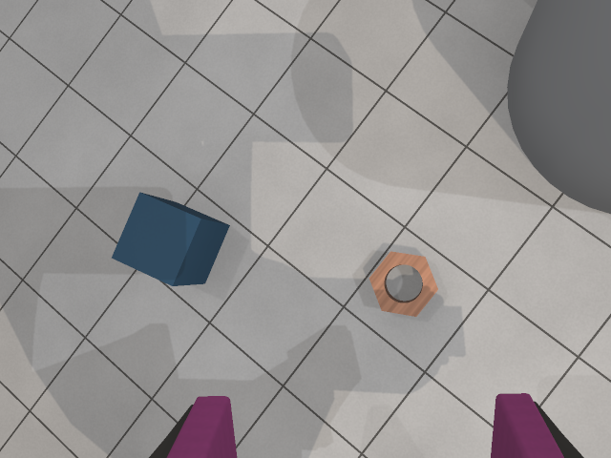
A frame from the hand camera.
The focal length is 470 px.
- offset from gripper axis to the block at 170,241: Left 6.0 cm, then up 1.8 cm
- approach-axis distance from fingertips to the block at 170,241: 6.3 cm
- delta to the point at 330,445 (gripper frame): Left 1.0 cm, then down 5.1 cm, then forward 5.3 cm
